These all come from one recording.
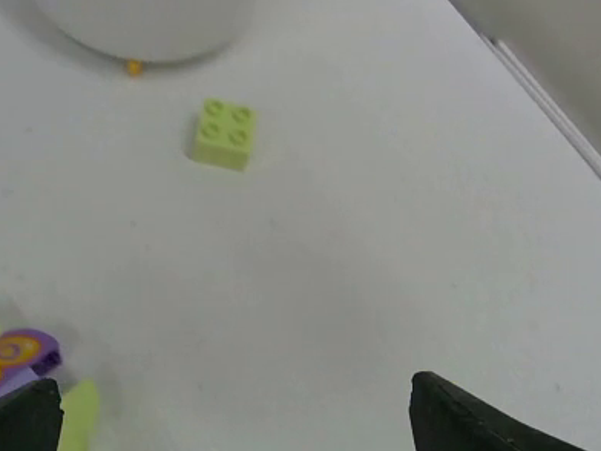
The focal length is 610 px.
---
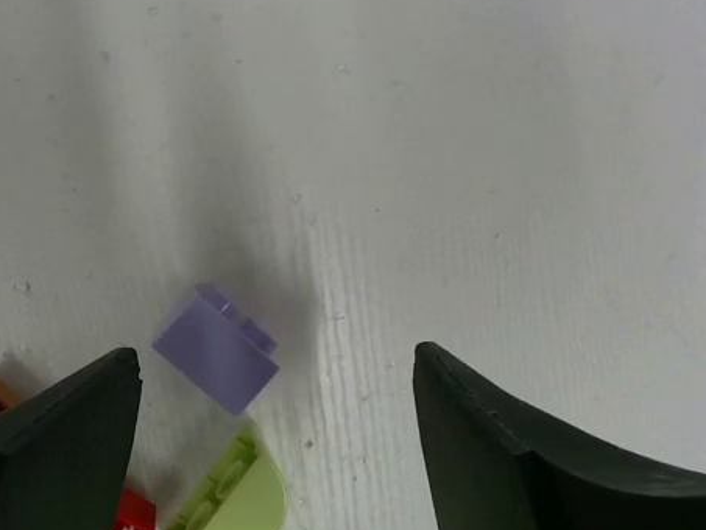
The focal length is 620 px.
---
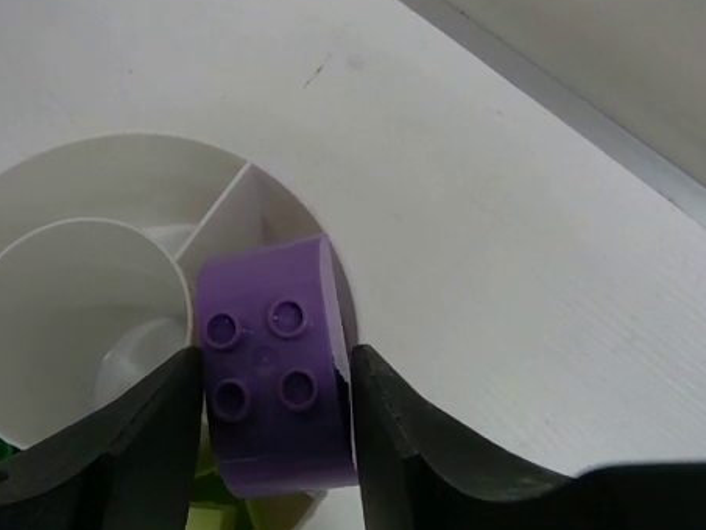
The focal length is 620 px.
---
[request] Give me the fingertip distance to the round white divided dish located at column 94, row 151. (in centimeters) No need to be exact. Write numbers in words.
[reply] ten centimetres
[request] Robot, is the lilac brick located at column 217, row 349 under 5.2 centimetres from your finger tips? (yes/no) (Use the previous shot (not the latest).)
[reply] yes
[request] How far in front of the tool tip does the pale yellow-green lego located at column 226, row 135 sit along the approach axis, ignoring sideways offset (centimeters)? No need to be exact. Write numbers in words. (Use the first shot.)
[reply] twenty-two centimetres
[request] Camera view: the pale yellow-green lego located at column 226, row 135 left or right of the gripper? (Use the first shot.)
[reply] left
